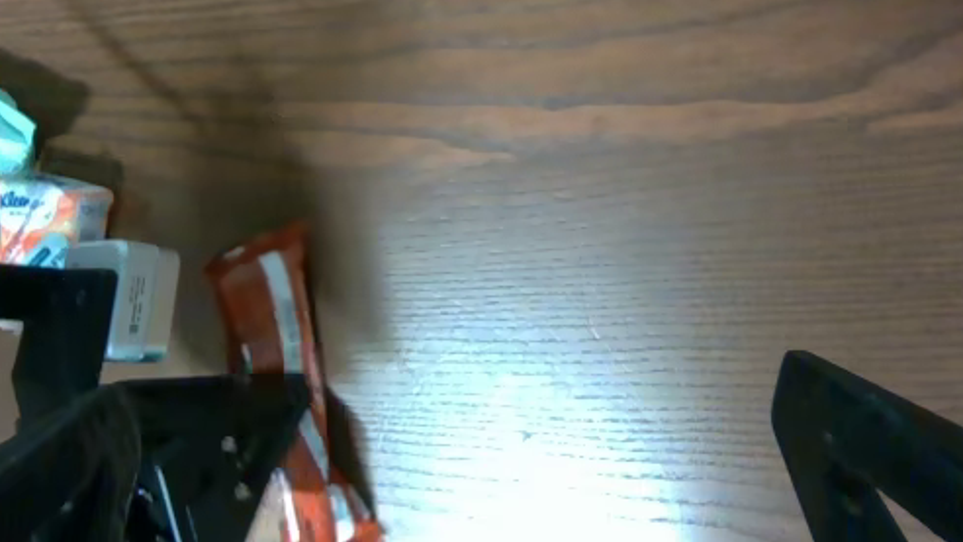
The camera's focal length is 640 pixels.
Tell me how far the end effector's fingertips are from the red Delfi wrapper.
0.228 m.
